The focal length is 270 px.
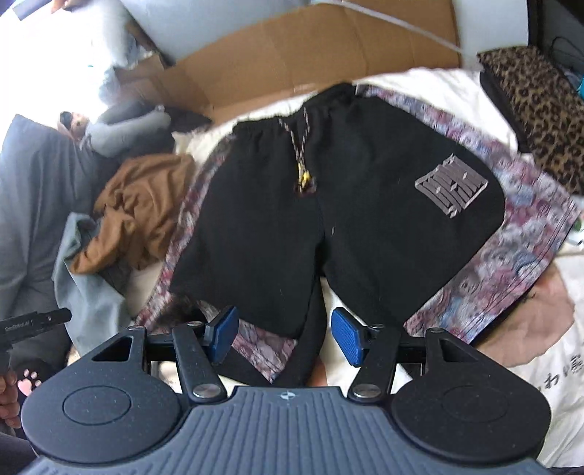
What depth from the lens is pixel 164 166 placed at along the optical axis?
579 mm

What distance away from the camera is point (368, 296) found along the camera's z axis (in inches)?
11.57

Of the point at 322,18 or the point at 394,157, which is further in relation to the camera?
the point at 322,18

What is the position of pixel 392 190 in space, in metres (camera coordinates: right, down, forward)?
(0.143, -0.078, 0.348)

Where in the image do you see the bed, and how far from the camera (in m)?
(438, 91), 0.407 m

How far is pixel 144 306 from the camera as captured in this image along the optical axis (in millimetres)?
444

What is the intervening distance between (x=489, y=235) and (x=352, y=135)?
0.27m

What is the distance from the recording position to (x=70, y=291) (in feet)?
1.51

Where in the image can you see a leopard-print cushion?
[540, 109]

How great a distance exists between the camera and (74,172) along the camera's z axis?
582 mm

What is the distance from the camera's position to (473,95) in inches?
14.53

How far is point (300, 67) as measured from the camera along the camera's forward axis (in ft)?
1.89

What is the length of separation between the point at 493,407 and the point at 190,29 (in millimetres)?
853

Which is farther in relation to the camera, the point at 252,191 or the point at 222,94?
the point at 222,94

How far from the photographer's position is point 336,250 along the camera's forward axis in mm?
338

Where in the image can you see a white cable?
(401, 22)

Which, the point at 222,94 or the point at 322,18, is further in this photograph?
the point at 222,94

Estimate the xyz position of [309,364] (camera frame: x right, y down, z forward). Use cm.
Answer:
(2.4, 13.4, 29.0)

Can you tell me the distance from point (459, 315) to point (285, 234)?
10.07 inches

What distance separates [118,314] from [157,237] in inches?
6.50
